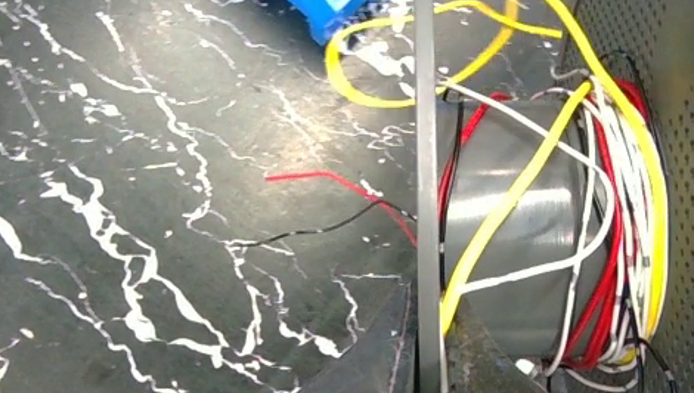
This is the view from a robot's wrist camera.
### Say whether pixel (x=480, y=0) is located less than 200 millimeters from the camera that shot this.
No.

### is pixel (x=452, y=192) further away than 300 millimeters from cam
No.

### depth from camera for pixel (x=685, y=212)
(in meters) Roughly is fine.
Roughly 0.14 meters from the viewpoint.

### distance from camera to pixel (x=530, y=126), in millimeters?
About 165 millimeters from the camera.

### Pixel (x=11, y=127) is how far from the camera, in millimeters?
Somewhere near 410 millimeters.

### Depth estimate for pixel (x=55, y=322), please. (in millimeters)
401 millimeters.

